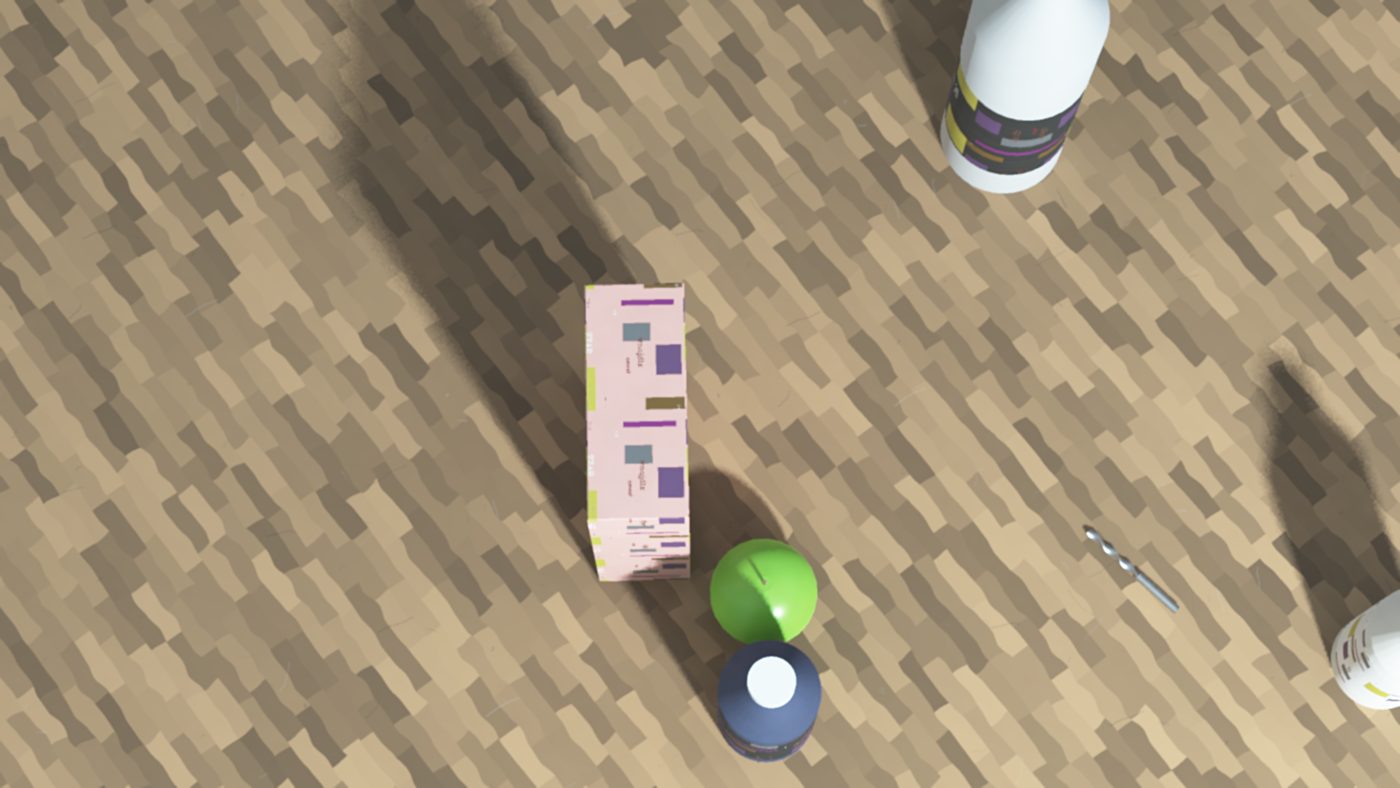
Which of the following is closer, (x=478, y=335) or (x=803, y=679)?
(x=803, y=679)

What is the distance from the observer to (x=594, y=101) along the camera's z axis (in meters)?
1.965

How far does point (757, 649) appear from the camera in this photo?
174.6 cm

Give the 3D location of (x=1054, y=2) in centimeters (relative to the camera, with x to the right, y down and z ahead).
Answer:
(21.8, -24.1, 167.4)

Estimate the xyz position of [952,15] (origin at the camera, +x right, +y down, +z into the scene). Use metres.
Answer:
(0.184, -0.276, 1.981)

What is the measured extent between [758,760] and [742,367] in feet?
0.910

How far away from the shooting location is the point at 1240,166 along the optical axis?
6.409 feet

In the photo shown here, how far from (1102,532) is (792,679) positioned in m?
0.301

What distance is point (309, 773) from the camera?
185.0 cm

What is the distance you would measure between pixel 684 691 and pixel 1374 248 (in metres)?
0.584

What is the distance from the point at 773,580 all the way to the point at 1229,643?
32.4 centimetres

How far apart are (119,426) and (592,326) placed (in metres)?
0.403

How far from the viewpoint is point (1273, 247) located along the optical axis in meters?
1.939

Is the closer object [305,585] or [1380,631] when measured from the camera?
[1380,631]

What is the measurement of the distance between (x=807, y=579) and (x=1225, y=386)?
336mm

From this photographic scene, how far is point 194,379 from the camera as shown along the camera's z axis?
191.6 cm

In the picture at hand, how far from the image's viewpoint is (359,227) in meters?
1.942

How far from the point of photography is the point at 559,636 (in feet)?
6.142

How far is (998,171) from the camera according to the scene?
190.4 centimetres

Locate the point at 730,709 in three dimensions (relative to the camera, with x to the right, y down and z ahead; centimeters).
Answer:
(2.0, 20.2, 174.0)
